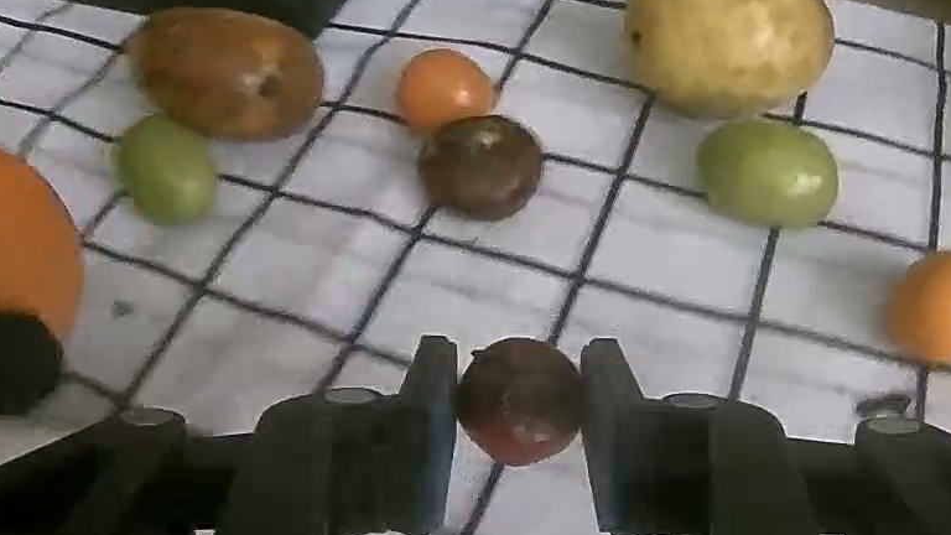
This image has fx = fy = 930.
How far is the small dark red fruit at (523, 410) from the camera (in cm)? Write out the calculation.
Real size: about 1.8 cm
Endpoints: (496, 342), (544, 460)
Size in pixels = sqrt((544 - 496)^2 + (460 - 342)^2) = 127 px
Depth = focal length * real size / size in pixels = 930 * 1.8 / 127 = 13.2 cm
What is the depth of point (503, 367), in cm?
12.7
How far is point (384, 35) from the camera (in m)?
0.32
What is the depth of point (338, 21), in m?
0.32
